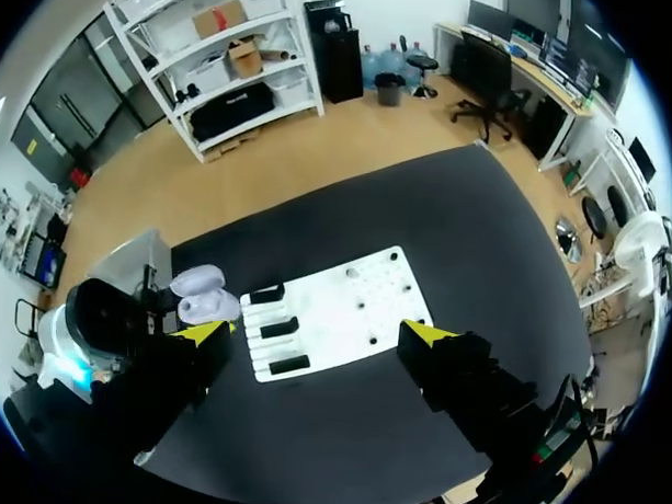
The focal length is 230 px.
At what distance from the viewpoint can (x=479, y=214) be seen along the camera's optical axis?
415mm

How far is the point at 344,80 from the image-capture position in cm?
166.4

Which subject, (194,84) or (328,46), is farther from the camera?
(328,46)

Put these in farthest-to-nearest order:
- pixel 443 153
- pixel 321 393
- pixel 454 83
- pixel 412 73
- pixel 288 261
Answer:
pixel 454 83
pixel 412 73
pixel 443 153
pixel 288 261
pixel 321 393

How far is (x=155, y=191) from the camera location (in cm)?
165.6

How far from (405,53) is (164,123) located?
10.602 feet

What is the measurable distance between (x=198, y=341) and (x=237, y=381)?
1.135 ft

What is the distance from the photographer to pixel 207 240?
45.9 centimetres

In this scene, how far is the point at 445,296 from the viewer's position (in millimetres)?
360

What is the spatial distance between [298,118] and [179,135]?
5.033 feet

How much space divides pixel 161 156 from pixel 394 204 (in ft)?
8.850

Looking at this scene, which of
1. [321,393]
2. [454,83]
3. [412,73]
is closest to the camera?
[321,393]

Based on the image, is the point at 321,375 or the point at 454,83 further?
the point at 454,83

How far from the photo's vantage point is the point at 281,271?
41.2 centimetres

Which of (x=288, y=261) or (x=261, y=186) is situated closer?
(x=288, y=261)

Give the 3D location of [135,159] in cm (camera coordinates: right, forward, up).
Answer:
(-263.9, 202.1, 121.1)

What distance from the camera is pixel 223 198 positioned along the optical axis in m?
1.492

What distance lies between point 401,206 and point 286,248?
0.238 metres

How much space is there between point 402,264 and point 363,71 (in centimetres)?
214.2

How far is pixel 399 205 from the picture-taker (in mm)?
442

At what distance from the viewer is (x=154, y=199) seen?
161.1 centimetres

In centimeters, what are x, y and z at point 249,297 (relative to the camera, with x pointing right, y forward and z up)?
(-14.4, 36.5, -7.7)

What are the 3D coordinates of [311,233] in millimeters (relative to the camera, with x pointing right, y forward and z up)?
(-45, 437, 34)
